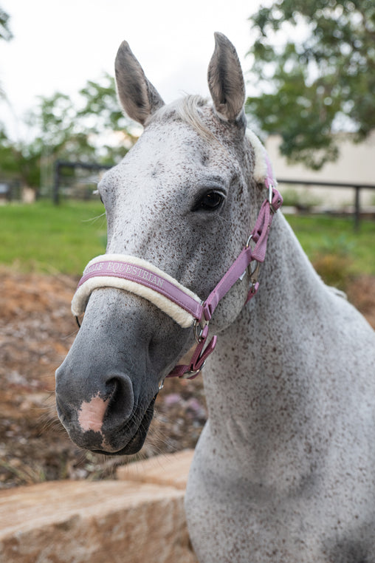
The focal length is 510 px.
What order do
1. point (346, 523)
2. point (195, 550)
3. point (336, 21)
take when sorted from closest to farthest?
point (346, 523) → point (195, 550) → point (336, 21)

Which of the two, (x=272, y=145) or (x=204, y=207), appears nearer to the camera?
(x=204, y=207)

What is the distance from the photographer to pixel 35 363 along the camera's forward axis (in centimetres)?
473

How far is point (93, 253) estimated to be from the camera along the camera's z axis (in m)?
8.14

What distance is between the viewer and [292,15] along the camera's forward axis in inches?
243

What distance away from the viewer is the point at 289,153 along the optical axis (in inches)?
514

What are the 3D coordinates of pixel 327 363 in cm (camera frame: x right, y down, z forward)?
(53, 31, 194)

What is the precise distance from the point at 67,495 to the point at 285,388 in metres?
1.76

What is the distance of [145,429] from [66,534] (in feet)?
4.77

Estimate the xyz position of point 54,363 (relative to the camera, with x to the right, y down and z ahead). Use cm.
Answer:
(-123, 76, 469)

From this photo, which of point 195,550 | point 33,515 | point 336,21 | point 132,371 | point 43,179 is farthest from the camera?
point 43,179

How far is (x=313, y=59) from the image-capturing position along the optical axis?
28.3ft

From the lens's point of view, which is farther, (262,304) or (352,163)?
(352,163)

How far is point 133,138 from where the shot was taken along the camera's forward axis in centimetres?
1870

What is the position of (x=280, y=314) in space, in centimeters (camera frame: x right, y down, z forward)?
(34, 12, 185)

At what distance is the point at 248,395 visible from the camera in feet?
6.00

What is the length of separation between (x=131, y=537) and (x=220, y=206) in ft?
6.73

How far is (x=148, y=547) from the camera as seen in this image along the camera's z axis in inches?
112

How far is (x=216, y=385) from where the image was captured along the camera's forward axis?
1.90m

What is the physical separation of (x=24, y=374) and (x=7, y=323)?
1078 mm

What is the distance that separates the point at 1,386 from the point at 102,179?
3.10 meters

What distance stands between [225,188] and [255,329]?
533 millimetres
